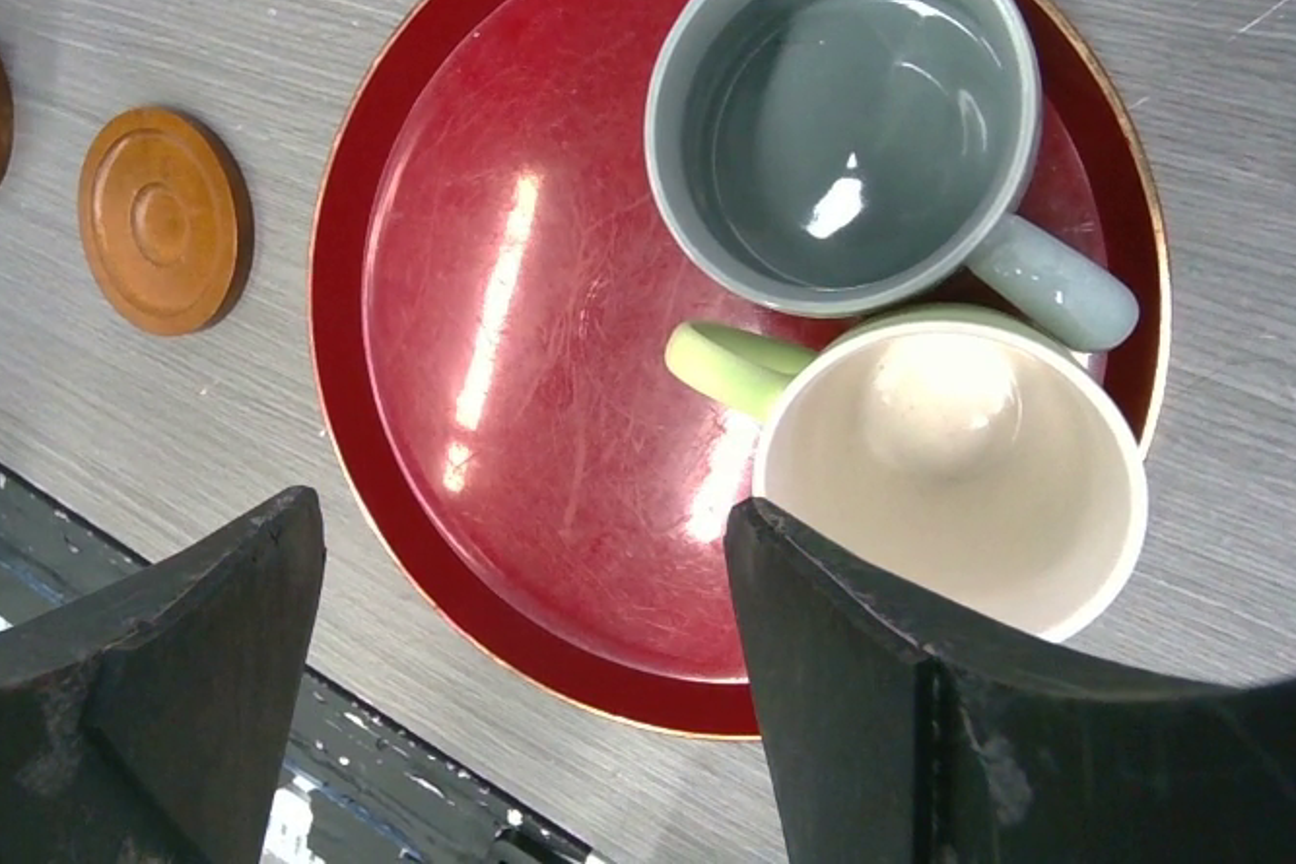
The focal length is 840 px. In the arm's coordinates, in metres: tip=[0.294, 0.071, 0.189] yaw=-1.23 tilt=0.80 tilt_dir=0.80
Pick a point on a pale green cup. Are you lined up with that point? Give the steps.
Pale green cup: at (947, 451)
Going straight down, the gripper lands at: (733, 378)
Gap right in the image ~ 0.074 m
Gap up in the image ~ -0.020 m
Image right, in the arm's axes = (cos(yaw), sin(yaw)) = (cos(-1.23), sin(-1.23)) = (0.334, -0.942)
Image up, in the arm's axes = (-sin(yaw), cos(yaw)) = (0.942, 0.334)
Move = gap right * image right + gap up * image up = 0.074 * (0.334, -0.942) + (-0.020) * (0.942, 0.334) = (0.006, -0.076) m
Target = tip + move = (0.294, 0.071) + (0.006, -0.076) = (0.300, -0.005) m
Distance to move = sqrt(0.006**2 + (-0.076)**2) = 0.076 m
Lined up (within 0.02 m)? 0.076 >= 0.02, so no
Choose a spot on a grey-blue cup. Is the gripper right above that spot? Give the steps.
Grey-blue cup: at (844, 96)
Going straight down, the gripper lands at: (733, 378)
Gap right in the image ~ 0.036 m
Gap up in the image ~ 0.095 m
Image right, in the arm's axes = (cos(yaw), sin(yaw)) = (cos(-1.23), sin(-1.23)) = (0.334, -0.942)
Image up, in the arm's axes = (-sin(yaw), cos(yaw)) = (0.942, 0.334)
Move = gap right * image right + gap up * image up = 0.036 * (0.334, -0.942) + 0.095 * (0.942, 0.334) = (0.102, -0.002) m
Target = tip + move = (0.294, 0.071) + (0.102, -0.002) = (0.396, 0.069) m
Distance to move = sqrt(0.102**2 + (-0.002)**2) = 0.102 m
Lined up (within 0.02 m)? 0.102 >= 0.02, so no
